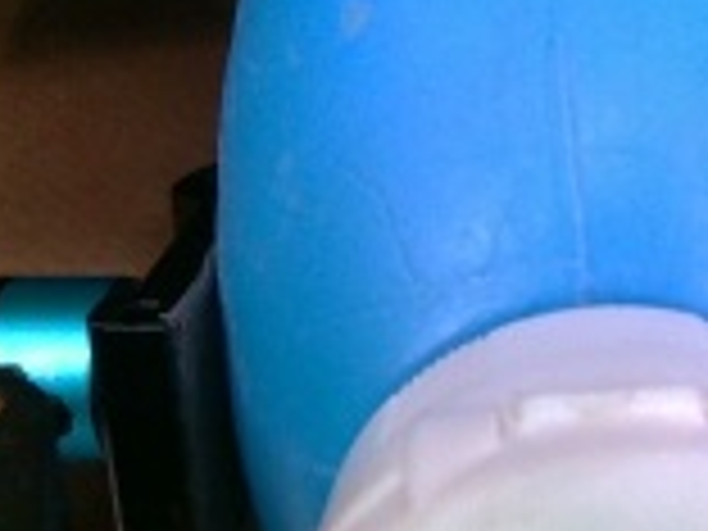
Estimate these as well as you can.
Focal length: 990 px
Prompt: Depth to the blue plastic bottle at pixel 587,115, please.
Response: 0.073 m.

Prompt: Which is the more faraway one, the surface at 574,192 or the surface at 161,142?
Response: The surface at 161,142.

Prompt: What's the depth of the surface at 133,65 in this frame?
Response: 0.172 m.

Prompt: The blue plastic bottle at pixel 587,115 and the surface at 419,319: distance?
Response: 0.020 m.

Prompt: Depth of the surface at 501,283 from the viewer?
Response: 0.074 m.

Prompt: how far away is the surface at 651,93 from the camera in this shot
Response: 0.073 m.

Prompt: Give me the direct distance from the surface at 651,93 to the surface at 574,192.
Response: 0.010 m.

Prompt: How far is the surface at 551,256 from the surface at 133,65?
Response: 0.117 m.

